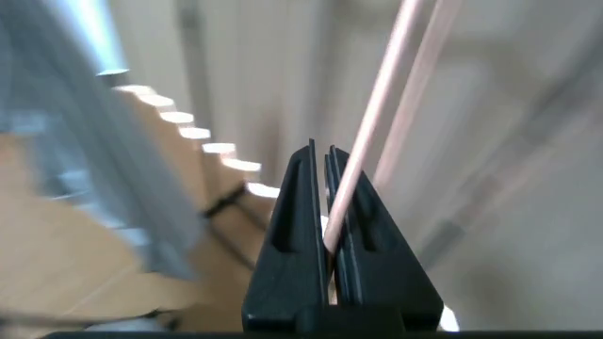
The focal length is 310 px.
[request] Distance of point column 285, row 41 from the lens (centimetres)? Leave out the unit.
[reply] 75.8
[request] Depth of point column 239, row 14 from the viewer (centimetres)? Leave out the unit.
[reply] 77.1
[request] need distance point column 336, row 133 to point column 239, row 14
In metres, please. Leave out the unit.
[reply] 0.400
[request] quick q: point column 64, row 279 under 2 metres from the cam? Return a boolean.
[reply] true
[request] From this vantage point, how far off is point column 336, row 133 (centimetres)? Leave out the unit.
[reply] 86.3
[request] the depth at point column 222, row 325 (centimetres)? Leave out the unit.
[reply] 101.1
